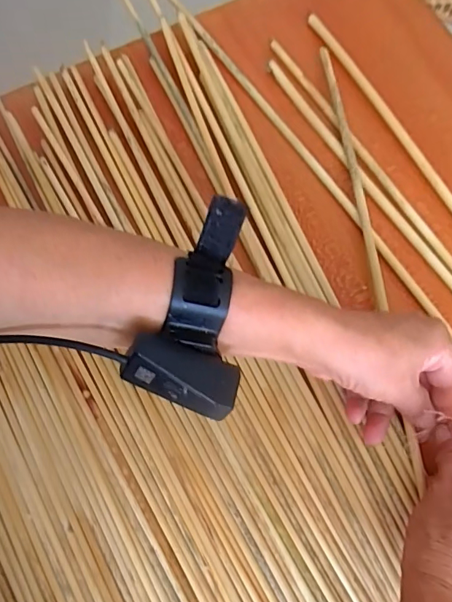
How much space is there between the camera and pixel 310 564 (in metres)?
0.313

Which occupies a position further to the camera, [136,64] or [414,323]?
[136,64]

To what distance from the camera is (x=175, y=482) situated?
0.335 m

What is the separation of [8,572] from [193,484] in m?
0.157

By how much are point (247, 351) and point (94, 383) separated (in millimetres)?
141

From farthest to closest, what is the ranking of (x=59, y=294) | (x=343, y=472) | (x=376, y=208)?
1. (x=376, y=208)
2. (x=343, y=472)
3. (x=59, y=294)

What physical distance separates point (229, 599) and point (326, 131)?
43.8 centimetres

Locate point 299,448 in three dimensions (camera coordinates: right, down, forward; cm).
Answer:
(5.9, 12.6, 35.7)

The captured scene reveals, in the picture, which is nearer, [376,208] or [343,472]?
[343,472]

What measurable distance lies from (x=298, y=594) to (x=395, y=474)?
123mm

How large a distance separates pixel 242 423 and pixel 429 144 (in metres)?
0.332

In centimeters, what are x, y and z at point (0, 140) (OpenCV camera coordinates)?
(-21.7, -13.8, 47.2)

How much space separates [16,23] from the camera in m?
1.363

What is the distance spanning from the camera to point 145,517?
1.058 ft

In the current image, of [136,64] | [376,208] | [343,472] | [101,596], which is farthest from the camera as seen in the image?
[136,64]

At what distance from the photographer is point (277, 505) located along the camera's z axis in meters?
0.331

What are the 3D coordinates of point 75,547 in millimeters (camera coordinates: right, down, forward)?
(-117, 192, 307)

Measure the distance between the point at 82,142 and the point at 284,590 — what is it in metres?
0.437

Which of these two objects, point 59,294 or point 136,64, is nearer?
point 59,294

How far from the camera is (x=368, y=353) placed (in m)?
0.305

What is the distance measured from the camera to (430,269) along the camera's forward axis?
17.54 inches

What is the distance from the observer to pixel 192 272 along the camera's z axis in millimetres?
290

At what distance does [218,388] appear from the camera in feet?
0.906
